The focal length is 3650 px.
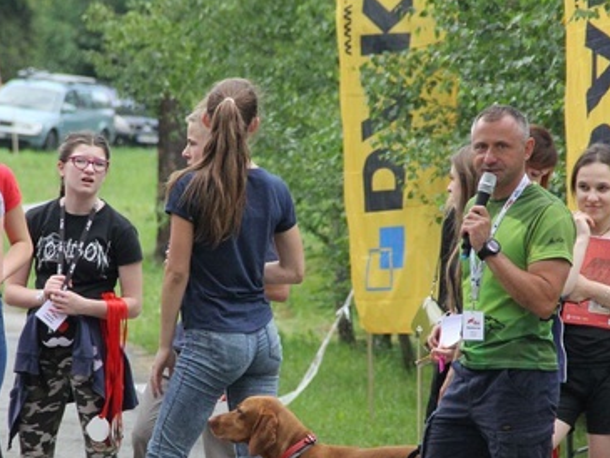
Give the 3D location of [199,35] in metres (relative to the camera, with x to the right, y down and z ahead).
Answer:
(-1.15, -2.10, 39.75)

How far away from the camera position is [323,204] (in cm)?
3539

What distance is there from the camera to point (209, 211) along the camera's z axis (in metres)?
14.0

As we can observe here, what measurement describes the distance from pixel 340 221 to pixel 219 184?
21459mm

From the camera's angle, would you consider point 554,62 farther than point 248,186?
Yes

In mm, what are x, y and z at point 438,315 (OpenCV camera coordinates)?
(591, 380, 16113)

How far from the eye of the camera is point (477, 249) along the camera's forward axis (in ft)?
39.5

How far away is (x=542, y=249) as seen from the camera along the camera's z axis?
482 inches

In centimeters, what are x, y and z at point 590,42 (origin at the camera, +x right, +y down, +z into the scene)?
(157, -102, 2007)

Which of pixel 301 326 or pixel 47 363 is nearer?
pixel 47 363

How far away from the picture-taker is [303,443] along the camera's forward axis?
13684 mm

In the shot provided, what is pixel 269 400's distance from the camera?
45.5ft

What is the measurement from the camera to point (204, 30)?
39409mm

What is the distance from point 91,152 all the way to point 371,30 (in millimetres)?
11236

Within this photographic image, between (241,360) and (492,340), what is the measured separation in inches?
77.9

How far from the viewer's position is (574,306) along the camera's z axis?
15.1 metres

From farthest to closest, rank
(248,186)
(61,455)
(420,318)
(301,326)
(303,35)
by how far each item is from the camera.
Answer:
(301,326) → (303,35) → (61,455) → (420,318) → (248,186)

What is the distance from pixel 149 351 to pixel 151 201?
32323 mm

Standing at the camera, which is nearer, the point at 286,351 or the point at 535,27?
the point at 535,27

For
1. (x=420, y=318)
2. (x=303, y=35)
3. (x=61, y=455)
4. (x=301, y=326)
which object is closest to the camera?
(x=420, y=318)

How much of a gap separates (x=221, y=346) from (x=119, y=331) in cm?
143

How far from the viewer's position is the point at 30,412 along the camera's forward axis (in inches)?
614

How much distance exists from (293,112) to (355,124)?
813cm
